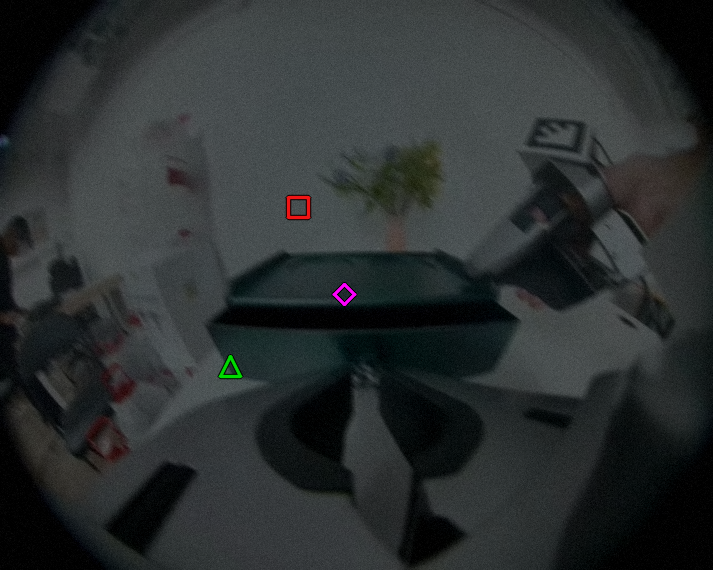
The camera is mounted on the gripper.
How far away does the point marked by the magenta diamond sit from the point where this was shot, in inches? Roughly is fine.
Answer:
5
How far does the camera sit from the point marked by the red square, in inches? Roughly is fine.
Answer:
20
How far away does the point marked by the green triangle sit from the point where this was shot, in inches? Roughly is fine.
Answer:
5
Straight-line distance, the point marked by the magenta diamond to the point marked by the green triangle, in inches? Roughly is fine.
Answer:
5
